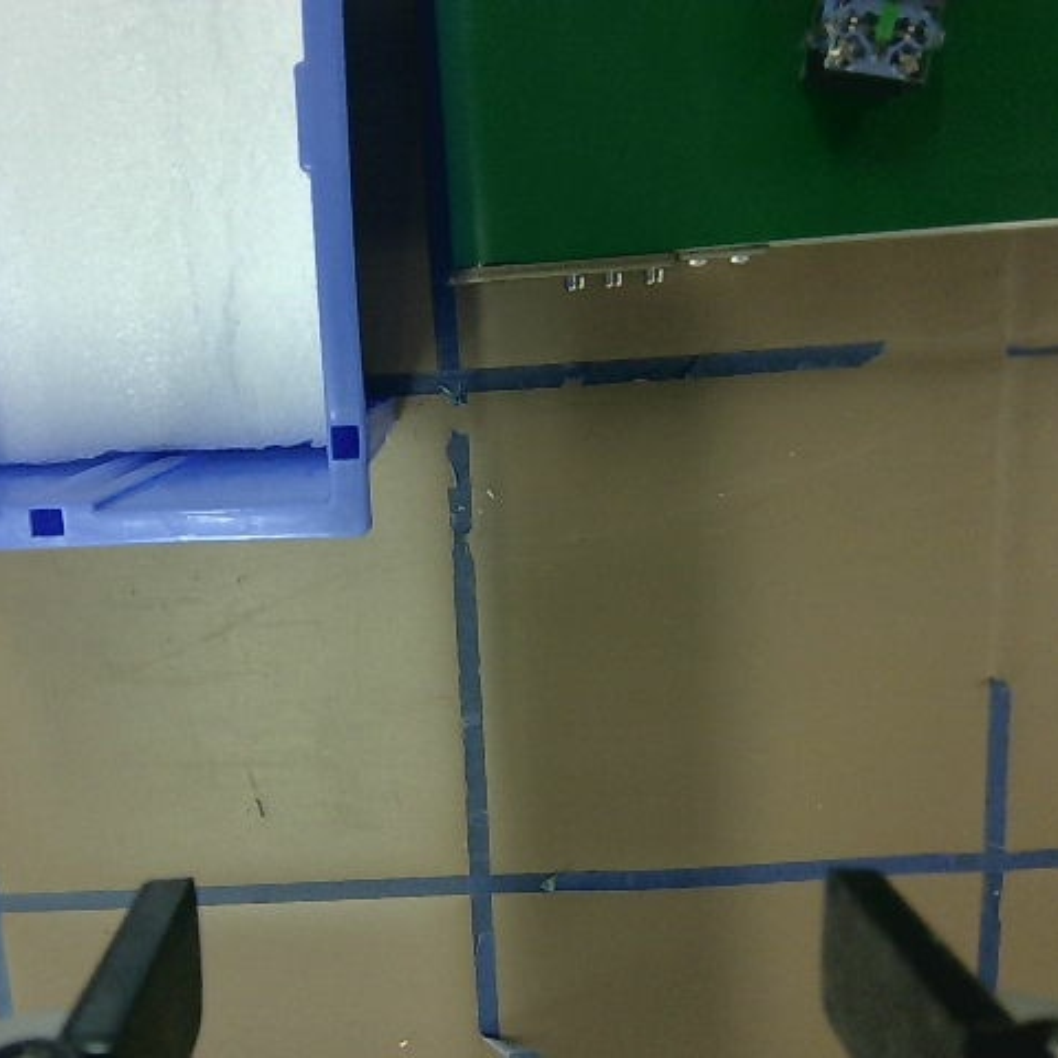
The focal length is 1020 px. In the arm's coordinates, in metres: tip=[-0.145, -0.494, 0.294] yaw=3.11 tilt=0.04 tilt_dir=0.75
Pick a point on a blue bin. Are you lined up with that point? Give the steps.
Blue bin: pixel (45, 523)
Going straight down, the gripper lands at: (472, 567)
Gap right in the image ≈ -0.135 m
Gap up in the image ≈ 0.041 m
Image right, in the arm's axes = (cos(yaw), sin(yaw)) = (cos(3.11), sin(3.11)) = (-1.000, 0.032)
Image up, in the arm's axes = (-sin(yaw), cos(yaw)) = (-0.032, -1.000)
Move = gap right × image right + gap up × image up = -0.135 × (-1.000, 0.032) + 0.041 × (-0.032, -1.000) = (0.134, -0.045) m
Target = tip + move = (-0.145, -0.494) + (0.134, -0.045) = (-0.011, -0.539) m
Length of the move = √(0.134² + (-0.045)²) = 0.141 m
Lined up (within 0.02 m)? 0.141 ≥ 0.02, so no
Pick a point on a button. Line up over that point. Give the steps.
Button: pixel (871, 38)
Going straight down, the gripper lands at: (472, 567)
Gap right in the image ≈ 0.136 m
Gap up in the image ≈ 0.194 m
Image right, in the arm's axes = (cos(yaw), sin(yaw)) = (cos(3.11), sin(3.11)) = (-1.000, 0.032)
Image up, in the arm's axes = (-sin(yaw), cos(yaw)) = (-0.032, -1.000)
Move = gap right × image right + gap up × image up = 0.136 × (-1.000, 0.032) + 0.194 × (-0.032, -1.000) = (-0.142, -0.190) m
Target = tip + move = (-0.145, -0.494) + (-0.142, -0.190) = (-0.287, -0.684) m
Length of the move = √((-0.142)² + (-0.190)²) = 0.237 m
Lined up before moving (within 0.02 m)? 0.237 ≥ 0.02, so no
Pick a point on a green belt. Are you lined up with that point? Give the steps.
Green belt: pixel (660, 131)
Going straight down, the gripper lands at: (472, 567)
Gap right in the image ≈ 0.066 m
Gap up in the image ≈ 0.167 m
Image right, in the arm's axes = (cos(yaw), sin(yaw)) = (cos(3.11), sin(3.11)) = (-1.000, 0.032)
Image up, in the arm's axes = (-sin(yaw), cos(yaw)) = (-0.032, -1.000)
Move = gap right × image right + gap up × image up = 0.066 × (-1.000, 0.032) + 0.167 × (-0.032, -1.000) = (-0.071, -0.165) m
Target = tip + move = (-0.145, -0.494) + (-0.071, -0.165) = (-0.216, -0.659) m
Length of the move = √((-0.071)² + (-0.165)²) = 0.180 m
Lined up (within 0.02 m)? 0.180 ≥ 0.02, so no
